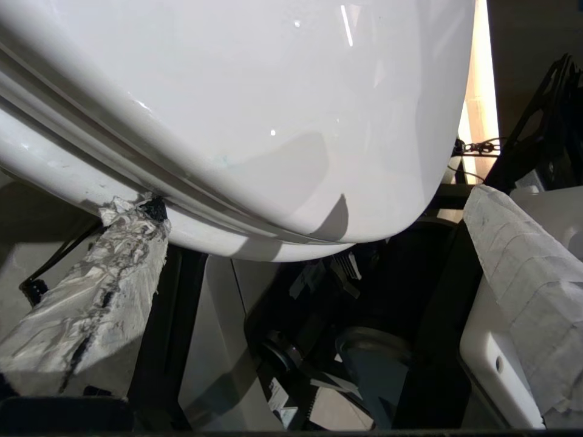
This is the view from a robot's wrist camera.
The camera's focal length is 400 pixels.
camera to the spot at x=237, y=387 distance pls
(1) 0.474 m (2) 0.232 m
1
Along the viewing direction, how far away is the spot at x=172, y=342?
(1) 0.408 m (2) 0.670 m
1
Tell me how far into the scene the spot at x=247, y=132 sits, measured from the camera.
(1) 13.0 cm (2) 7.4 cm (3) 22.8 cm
1
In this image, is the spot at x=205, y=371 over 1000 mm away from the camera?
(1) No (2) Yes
1
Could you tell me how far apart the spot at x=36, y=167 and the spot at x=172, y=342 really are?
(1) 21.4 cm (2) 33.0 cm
2
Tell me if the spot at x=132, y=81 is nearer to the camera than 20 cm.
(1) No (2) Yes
2
